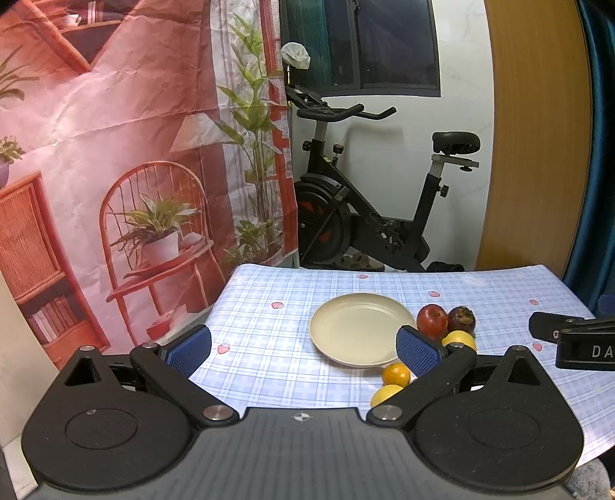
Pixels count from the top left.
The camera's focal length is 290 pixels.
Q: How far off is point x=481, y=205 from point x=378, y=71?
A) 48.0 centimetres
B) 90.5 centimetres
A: B) 90.5 centimetres
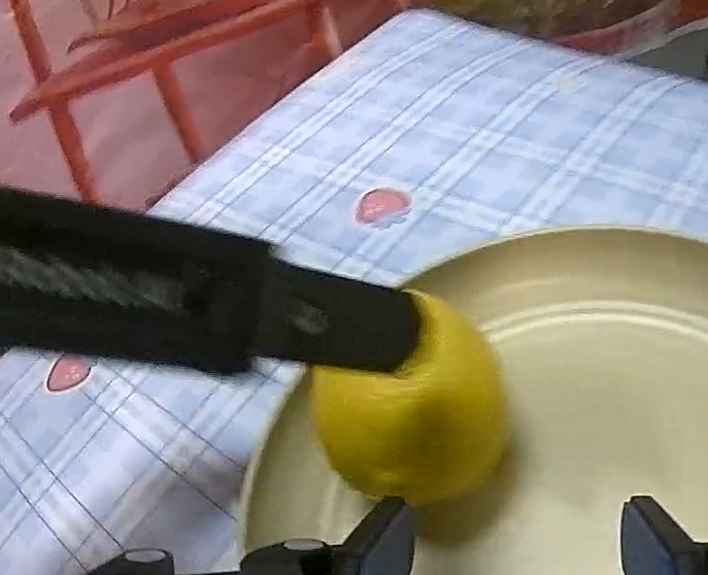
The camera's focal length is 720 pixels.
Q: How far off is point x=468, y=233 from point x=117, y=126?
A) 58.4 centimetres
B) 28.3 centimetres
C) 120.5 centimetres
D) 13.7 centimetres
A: A) 58.4 centimetres
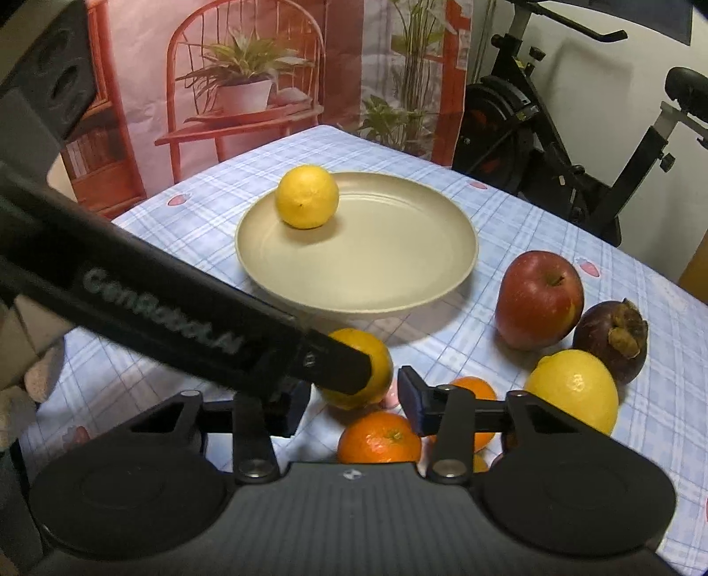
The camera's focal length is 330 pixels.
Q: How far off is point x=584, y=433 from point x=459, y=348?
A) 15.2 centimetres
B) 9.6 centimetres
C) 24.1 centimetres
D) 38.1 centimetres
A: A) 15.2 centimetres
